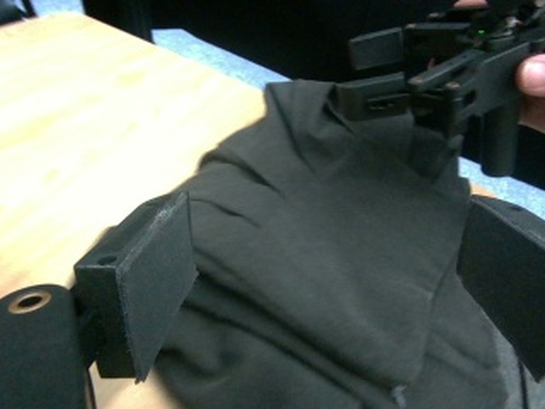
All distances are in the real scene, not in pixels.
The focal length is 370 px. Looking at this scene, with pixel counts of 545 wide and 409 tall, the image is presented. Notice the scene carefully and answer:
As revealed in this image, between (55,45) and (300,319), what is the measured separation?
0.45 m

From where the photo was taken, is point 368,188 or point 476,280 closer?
point 476,280

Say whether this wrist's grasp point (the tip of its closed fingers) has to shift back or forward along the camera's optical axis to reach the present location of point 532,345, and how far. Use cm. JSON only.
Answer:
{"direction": "back", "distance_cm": 4.0}

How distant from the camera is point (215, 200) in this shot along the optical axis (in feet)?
0.79

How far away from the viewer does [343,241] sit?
9.86 inches

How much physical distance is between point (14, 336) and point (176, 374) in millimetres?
165

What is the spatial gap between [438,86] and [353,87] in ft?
0.16

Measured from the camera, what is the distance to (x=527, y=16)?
201 mm

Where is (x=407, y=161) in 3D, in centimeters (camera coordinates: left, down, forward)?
(-11.8, -3.8, 31.7)

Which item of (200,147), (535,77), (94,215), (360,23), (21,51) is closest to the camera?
(535,77)

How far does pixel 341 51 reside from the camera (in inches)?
46.76

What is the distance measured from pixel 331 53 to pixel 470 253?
1235 mm

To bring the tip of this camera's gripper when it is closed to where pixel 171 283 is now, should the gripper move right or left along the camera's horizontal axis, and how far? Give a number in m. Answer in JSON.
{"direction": "left", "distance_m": 0.039}

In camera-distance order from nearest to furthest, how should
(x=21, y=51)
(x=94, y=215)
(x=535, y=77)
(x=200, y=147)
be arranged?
(x=535, y=77) < (x=94, y=215) < (x=200, y=147) < (x=21, y=51)

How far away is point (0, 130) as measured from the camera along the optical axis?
33.7 centimetres

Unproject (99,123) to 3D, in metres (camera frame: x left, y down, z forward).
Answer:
(0.163, -0.077, 0.359)

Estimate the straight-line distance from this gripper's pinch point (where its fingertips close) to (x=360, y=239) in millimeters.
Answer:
150

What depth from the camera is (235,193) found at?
0.822ft

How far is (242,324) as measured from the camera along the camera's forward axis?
0.654ft

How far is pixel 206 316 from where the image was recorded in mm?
209

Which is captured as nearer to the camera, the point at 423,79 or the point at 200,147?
the point at 423,79

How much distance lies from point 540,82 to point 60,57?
1.532 ft

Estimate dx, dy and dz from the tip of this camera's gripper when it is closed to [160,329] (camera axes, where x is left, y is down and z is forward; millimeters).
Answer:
(40, 20, -31)

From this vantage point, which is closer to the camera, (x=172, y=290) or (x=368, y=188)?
(x=172, y=290)

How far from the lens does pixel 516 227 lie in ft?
0.26

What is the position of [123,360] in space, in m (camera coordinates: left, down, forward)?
(0.028, 0.030, 0.072)

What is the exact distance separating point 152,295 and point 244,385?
134mm
